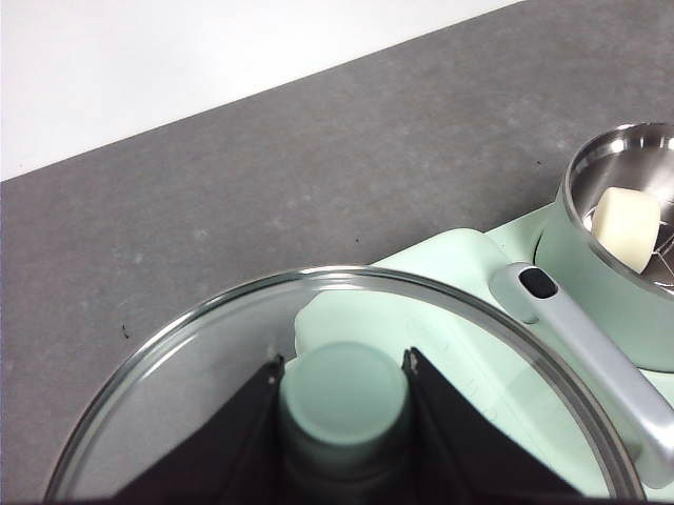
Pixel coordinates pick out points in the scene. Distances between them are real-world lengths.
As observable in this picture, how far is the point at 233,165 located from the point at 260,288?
16.40 inches

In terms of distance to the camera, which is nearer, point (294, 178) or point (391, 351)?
point (391, 351)

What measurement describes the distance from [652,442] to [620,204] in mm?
150

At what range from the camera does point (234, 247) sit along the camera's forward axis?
487 millimetres

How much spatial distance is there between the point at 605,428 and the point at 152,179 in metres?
0.53

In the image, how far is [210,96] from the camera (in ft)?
2.00

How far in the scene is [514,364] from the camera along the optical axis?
0.560 ft

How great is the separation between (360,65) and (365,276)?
0.55m

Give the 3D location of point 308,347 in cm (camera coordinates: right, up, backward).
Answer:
(-1.2, -3.1, -15.5)

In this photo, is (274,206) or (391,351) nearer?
(391,351)

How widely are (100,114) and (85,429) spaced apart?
1.686 ft

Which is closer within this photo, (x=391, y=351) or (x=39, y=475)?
(x=391, y=351)

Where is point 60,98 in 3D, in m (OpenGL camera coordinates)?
(-0.312, 0.170, -0.527)

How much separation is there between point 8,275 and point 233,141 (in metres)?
0.28

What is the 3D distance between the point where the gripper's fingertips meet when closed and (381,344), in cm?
5.2

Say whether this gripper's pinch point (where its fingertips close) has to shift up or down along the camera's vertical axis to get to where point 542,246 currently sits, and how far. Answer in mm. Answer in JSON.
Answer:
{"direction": "up", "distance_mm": 32}

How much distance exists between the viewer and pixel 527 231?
1.316 ft

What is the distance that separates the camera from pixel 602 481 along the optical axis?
0.13 metres

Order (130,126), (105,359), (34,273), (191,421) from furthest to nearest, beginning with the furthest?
(130,126) > (34,273) > (105,359) > (191,421)

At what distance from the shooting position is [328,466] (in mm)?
79

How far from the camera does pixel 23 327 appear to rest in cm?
44.6

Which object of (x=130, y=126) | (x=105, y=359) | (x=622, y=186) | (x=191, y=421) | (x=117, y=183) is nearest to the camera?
(x=191, y=421)

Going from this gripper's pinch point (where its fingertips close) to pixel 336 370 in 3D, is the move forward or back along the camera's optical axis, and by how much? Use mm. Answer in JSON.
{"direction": "back", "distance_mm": 45}

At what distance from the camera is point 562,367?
0.16m

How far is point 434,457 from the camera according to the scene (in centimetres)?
9.6

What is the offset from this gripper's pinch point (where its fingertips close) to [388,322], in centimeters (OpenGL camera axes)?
(1.7, 0.0, -5.0)

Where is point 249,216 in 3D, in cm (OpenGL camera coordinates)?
(-10.2, 3.9, -51.1)
